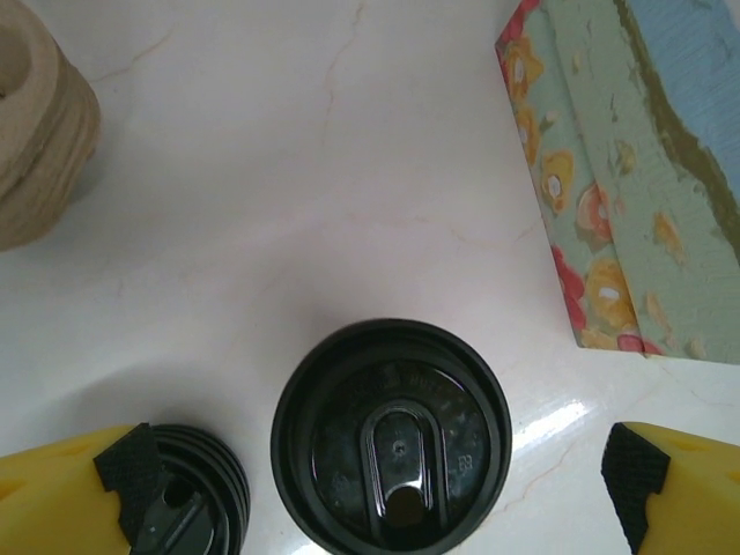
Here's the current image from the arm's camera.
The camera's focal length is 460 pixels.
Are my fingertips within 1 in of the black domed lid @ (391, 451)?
no
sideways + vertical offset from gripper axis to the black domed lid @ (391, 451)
right: 0.2 in, then down: 1.9 in
